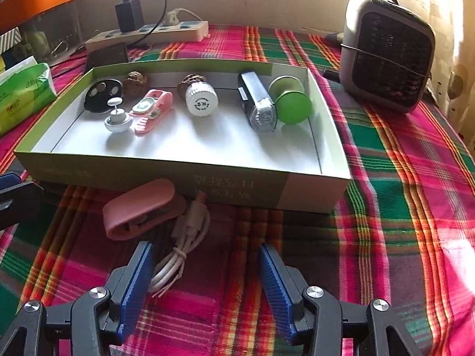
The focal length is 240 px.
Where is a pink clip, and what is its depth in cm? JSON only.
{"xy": [130, 215], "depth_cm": 12.1}
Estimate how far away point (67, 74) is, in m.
0.326
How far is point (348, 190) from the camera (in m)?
0.148
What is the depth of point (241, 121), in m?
0.198
